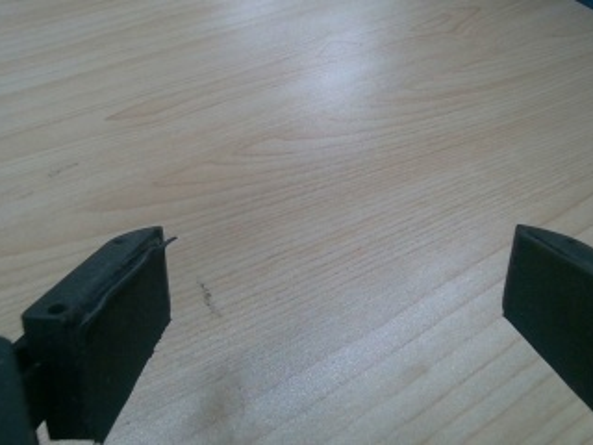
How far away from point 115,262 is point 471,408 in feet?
0.391

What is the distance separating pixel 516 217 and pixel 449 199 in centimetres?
2.9

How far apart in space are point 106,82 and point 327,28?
0.140m

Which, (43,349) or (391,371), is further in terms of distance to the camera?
(391,371)

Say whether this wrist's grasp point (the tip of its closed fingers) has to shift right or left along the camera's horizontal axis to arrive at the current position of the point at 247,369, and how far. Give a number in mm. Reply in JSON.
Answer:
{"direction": "left", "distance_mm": 25}

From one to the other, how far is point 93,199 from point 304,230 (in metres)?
0.095

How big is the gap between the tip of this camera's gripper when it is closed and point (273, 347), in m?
0.049

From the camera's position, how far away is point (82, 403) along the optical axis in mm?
65

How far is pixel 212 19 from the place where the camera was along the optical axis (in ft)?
0.869

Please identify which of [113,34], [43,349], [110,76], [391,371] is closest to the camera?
[43,349]

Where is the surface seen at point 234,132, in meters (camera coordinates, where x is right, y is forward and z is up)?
(-0.031, 0.203, 0.045)

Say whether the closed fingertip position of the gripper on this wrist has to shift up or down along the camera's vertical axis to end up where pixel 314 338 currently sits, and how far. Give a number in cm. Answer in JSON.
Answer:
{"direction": "down", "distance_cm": 3.4}

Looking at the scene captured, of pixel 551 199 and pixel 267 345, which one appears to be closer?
pixel 267 345

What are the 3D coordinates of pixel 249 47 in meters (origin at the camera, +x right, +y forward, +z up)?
(-0.029, 0.247, 0.108)

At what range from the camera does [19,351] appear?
63mm

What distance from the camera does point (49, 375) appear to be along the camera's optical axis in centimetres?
6.3

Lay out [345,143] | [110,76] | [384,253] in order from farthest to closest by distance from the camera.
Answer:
1. [110,76]
2. [345,143]
3. [384,253]

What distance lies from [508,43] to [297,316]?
0.226m

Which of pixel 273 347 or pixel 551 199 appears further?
pixel 551 199

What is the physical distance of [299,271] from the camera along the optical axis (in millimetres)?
159

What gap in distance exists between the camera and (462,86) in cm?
22.9

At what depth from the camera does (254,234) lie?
16.8 cm

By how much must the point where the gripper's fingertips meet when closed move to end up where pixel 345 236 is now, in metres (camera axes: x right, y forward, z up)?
(0.012, 0.055, 0.002)

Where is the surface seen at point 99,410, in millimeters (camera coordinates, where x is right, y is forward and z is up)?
(-34, 68, -32)

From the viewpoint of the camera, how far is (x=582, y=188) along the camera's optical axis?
186 mm

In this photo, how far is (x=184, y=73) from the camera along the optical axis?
23.1 cm
